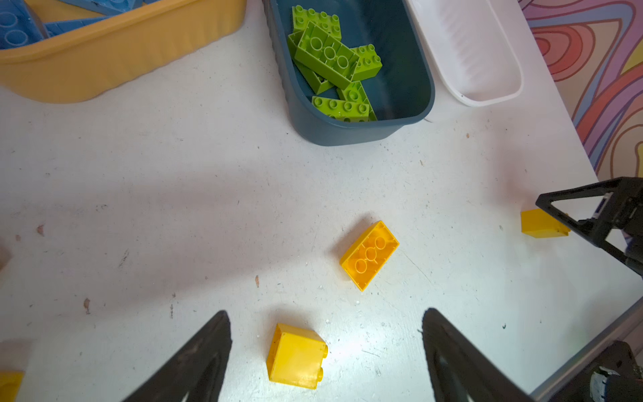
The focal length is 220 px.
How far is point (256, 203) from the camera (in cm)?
22.4
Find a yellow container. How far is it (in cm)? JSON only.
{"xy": [63, 69], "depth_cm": 15.9}
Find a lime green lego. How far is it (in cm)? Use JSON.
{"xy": [325, 20], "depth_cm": 28.9}
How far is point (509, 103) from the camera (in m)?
0.41
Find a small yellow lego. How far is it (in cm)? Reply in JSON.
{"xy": [541, 226], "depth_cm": 31.6}
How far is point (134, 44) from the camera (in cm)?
18.0
